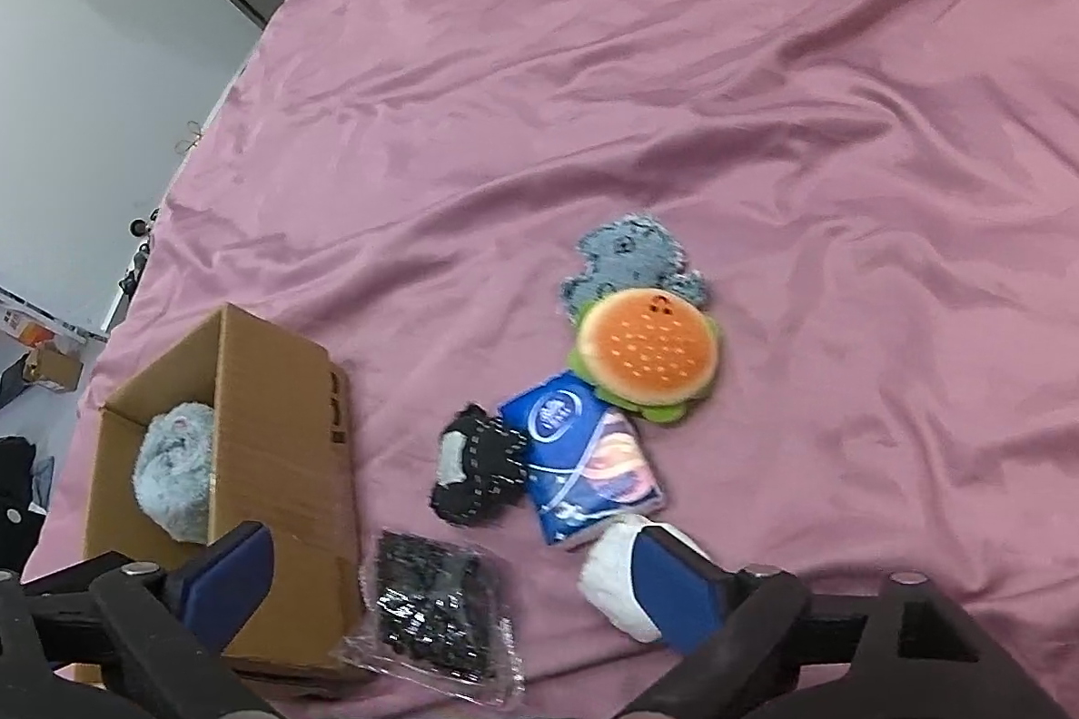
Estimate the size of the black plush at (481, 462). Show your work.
Physical span ~ 5.3 cm
Edges: (472, 525), (489, 415)
Apparent span = sqrt((489 - 472)**2 + (525 - 415)**2) = 111 px
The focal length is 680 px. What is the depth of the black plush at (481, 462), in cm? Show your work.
Distance = focal length * physical span / apparent span = 680 * 5.3 / 111 = 32.5 cm
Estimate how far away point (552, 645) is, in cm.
28.0
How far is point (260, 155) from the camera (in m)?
0.594
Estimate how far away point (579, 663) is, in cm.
26.9
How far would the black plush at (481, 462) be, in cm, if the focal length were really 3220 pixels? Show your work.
Distance = focal length * physical span / apparent span = 3220 * 5.3 / 111 = 153.7 cm
